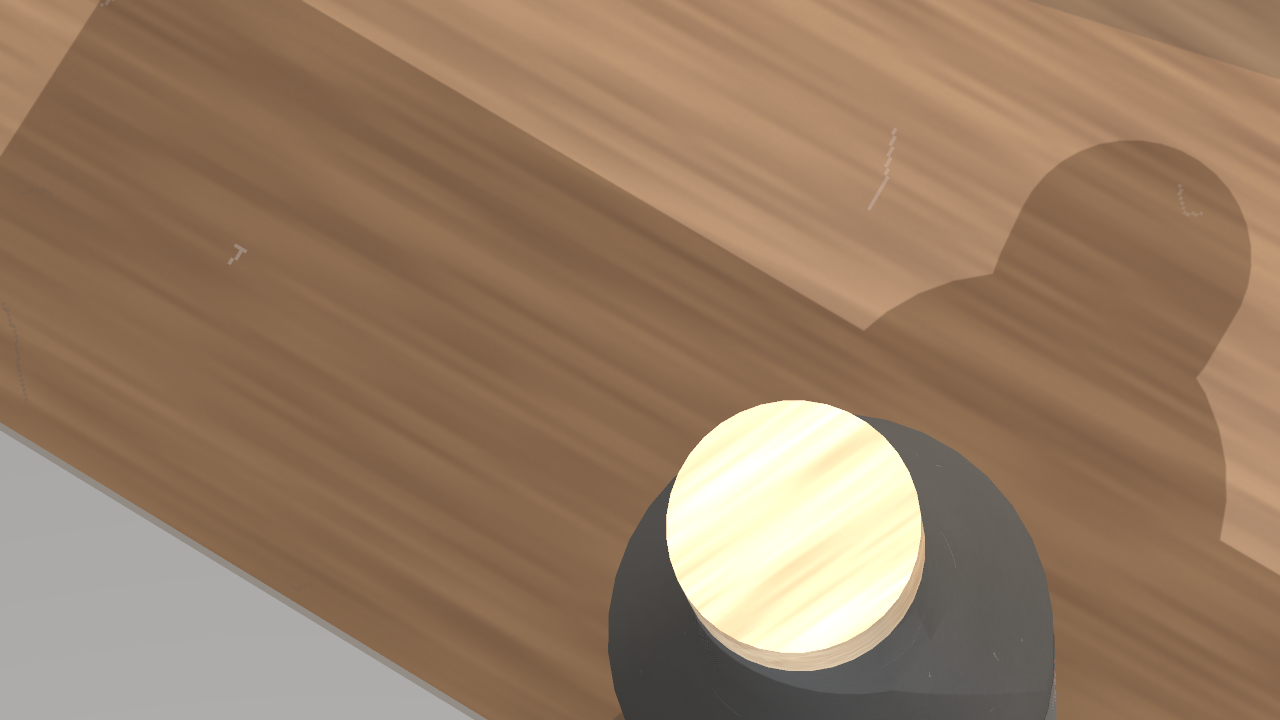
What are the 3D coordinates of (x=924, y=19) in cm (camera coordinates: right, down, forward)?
(4.7, -5.6, 87.3)

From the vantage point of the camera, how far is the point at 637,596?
2.314 ft

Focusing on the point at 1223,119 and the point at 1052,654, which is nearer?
the point at 1052,654

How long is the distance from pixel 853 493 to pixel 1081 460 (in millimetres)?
237

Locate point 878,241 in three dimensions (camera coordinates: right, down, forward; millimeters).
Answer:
(39, -19, 867)

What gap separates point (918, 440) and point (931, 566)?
0.06 meters

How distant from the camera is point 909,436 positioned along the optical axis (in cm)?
71.5

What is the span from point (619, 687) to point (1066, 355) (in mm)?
169

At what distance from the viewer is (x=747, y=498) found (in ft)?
2.06

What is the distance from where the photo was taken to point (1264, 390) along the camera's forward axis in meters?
0.86

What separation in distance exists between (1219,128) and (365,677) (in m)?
0.32

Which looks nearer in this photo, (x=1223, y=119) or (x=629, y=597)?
(x=629, y=597)

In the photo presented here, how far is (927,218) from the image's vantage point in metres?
0.87

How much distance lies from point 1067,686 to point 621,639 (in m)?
0.16

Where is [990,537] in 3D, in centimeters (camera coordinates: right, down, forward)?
(4.6, 2.3, 70.1)

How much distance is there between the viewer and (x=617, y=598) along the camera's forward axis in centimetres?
71.6

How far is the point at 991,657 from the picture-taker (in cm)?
69.4

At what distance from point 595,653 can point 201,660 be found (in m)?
0.28

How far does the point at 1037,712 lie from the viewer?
71.2cm

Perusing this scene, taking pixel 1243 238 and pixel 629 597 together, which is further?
pixel 1243 238

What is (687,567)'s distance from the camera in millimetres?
625
